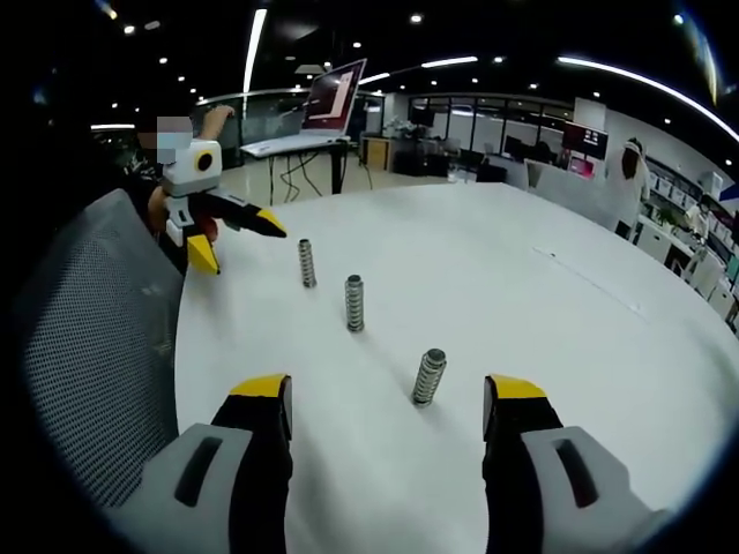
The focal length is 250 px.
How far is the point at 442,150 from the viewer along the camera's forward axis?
4.356 m

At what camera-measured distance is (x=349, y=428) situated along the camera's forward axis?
147 millimetres

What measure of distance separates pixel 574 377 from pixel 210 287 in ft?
1.451

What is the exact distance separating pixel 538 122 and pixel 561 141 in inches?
25.59

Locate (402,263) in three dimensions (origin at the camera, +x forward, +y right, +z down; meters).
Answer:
(0.342, 0.034, -0.013)

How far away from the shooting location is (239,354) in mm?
192

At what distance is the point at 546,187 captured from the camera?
0.948 meters

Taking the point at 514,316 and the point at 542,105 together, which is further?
the point at 542,105

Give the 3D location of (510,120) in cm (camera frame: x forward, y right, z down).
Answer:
(357.6, 258.8, -297.8)

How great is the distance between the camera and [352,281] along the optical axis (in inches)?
7.91

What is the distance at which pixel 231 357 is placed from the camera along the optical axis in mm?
188

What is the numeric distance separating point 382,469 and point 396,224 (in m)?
0.415

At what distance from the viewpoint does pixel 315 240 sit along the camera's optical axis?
397 millimetres

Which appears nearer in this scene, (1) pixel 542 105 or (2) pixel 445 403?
(2) pixel 445 403

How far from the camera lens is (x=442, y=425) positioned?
0.150 meters

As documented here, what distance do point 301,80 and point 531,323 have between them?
6.173 meters

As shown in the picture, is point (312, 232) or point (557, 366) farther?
point (312, 232)
